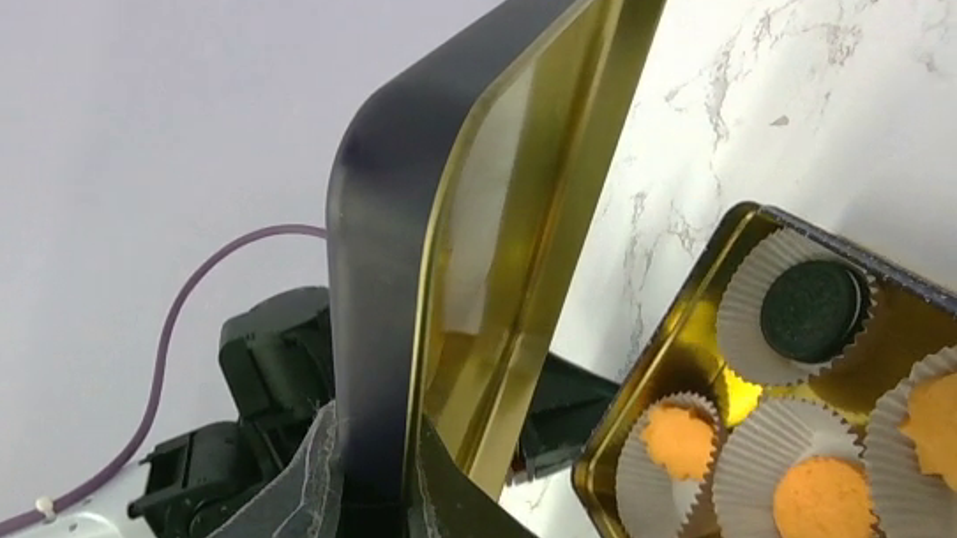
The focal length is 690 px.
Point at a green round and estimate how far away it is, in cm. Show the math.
Pixel: (813, 309)
Endpoints: (761, 312), (866, 312)
Apparent span = 866 - 761 = 105 px
Physical span ~ 4.4 cm
Depth = focal length * physical span / apparent span = 690 * 4.4 / 105 = 28.9 cm
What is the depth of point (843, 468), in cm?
26.6
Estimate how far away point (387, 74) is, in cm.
66.1
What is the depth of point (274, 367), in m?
0.354
